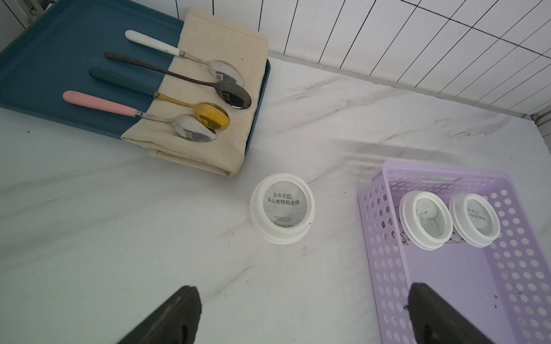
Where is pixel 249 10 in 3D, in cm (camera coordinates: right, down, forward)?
(-4.2, -25.9, 38.0)

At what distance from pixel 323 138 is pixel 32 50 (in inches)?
16.24

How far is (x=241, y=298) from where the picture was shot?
26.2cm

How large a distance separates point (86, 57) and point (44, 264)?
0.25m

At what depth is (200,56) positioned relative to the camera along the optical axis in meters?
0.36

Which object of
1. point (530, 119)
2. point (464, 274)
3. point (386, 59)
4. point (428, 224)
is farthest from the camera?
point (530, 119)

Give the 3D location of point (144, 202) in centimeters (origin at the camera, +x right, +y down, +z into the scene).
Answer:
(-15.3, 3.3, 27.9)

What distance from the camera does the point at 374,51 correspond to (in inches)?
16.98

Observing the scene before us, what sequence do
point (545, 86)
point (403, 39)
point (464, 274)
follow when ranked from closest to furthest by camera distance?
point (464, 274), point (403, 39), point (545, 86)

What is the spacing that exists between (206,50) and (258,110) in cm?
12.4

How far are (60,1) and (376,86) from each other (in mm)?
540

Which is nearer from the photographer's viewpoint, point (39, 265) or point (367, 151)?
point (39, 265)

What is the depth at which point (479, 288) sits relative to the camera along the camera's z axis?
330 millimetres

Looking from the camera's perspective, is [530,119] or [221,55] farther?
[530,119]

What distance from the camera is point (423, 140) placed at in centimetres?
43.3

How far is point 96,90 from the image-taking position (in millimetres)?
317

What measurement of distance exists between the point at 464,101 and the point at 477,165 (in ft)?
0.68

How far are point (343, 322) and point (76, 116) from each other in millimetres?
410

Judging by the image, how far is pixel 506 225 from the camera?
0.32 metres

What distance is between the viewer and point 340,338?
0.879 ft

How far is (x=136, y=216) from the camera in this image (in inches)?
10.70

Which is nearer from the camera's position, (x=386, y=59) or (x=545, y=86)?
(x=386, y=59)

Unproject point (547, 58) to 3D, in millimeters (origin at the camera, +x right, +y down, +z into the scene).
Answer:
(631, -248, 448)
